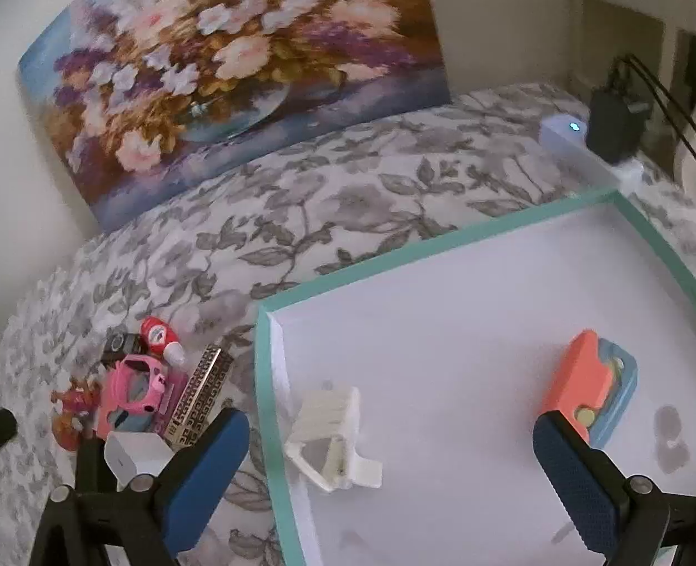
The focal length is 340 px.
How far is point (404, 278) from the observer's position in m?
0.23

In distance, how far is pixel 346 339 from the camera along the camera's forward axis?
22.3 centimetres

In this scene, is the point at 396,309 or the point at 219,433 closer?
the point at 219,433

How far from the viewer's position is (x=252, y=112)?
39.9 cm

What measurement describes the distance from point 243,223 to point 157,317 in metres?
0.13

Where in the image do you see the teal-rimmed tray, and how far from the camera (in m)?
(266, 364), 0.206 m

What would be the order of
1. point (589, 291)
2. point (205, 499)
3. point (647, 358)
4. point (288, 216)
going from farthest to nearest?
point (288, 216)
point (589, 291)
point (647, 358)
point (205, 499)

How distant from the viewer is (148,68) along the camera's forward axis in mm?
333

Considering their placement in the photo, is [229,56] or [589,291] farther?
[229,56]

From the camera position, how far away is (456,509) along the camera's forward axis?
14.1cm

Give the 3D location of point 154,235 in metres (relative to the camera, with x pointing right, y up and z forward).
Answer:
(-0.265, 0.068, 0.411)

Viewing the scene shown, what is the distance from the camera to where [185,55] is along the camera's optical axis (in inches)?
13.11

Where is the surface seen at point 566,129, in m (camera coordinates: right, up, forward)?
(0.213, 0.162, 0.268)

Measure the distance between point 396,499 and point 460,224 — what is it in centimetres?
20.6

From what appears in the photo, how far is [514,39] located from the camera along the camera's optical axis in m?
0.38

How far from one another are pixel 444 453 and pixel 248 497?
126 millimetres

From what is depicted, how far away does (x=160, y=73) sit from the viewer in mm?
342

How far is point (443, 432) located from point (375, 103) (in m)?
0.39
